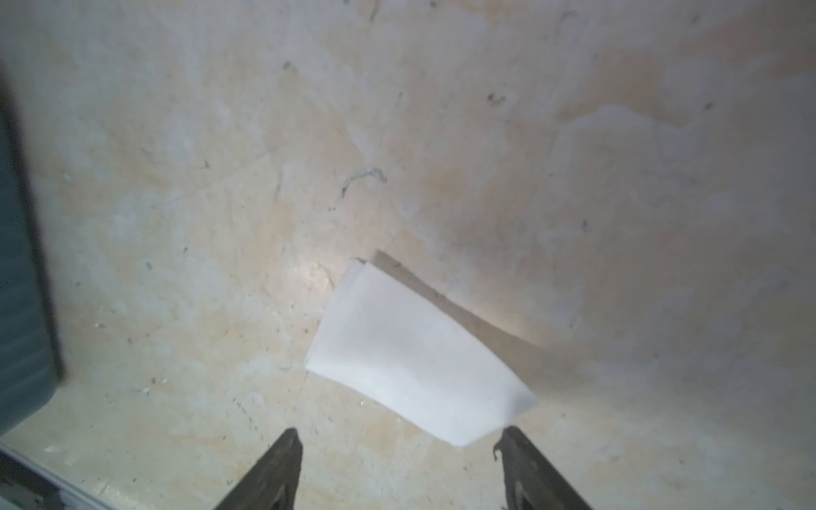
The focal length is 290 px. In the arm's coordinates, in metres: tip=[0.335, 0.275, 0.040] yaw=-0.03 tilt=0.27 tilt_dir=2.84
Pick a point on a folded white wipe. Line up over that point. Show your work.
Folded white wipe: at (415, 357)
Spot straight below the gripper: (421, 373)
Gap right in the picture ≈ -0.003 m
Gap up in the picture ≈ 0.007 m
Picture right, in the arm's axes = (cos(yaw), sin(yaw)) = (cos(-0.03), sin(-0.03)) = (1.000, -0.030)
Picture up, in the arm's axes = (-sin(yaw), cos(yaw)) = (0.030, 1.000)
Move = gap right * picture right + gap up * picture up = -0.003 * (1.000, -0.030) + 0.007 * (0.030, 1.000) = (-0.003, 0.007) m
Goal = tip + move = (0.335, 0.275) + (-0.003, 0.007) = (0.332, 0.282) m
Length of the move = sqrt((-0.003)^2 + 0.007^2) = 0.008 m
Lined up to begin with (within 0.02 m)? 0.008 < 0.02, so yes
